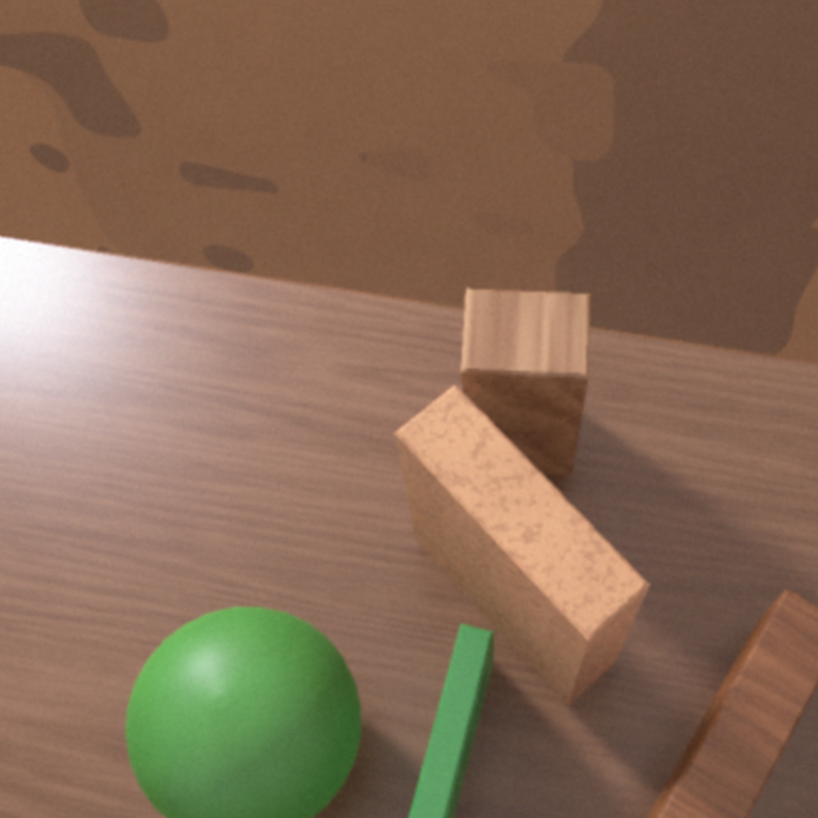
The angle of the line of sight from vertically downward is 24 degrees.
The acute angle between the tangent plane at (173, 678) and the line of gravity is 60 degrees.
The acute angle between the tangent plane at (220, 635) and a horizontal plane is 38 degrees.
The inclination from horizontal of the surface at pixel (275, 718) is 25 degrees.
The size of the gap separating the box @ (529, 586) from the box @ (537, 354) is 9 mm.
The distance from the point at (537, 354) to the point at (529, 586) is 60 mm.
